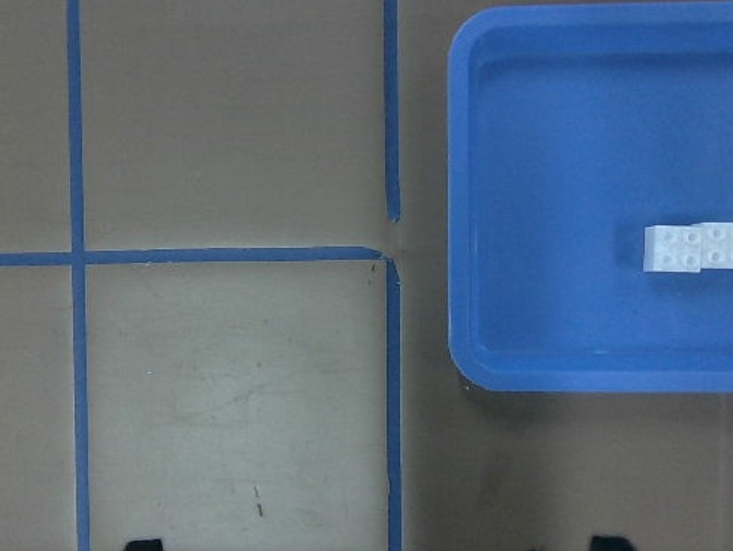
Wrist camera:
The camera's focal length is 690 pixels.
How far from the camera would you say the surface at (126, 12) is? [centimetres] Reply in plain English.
The surface at (126, 12) lies at roughly 52.3 cm from the camera.
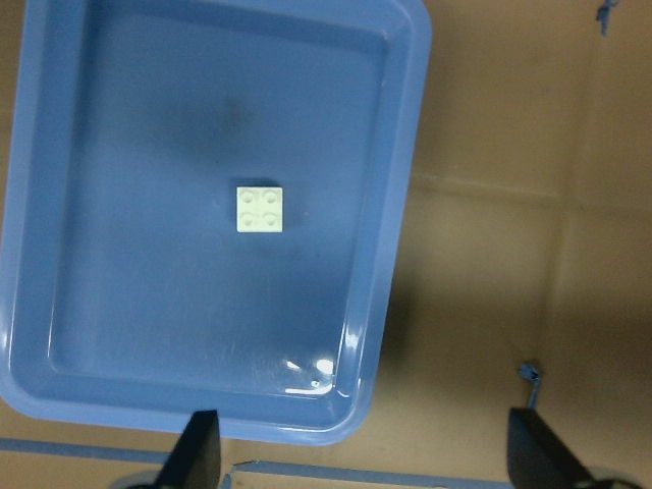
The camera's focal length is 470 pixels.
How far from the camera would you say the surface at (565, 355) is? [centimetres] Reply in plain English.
The surface at (565, 355) lies at roughly 39.1 cm from the camera.
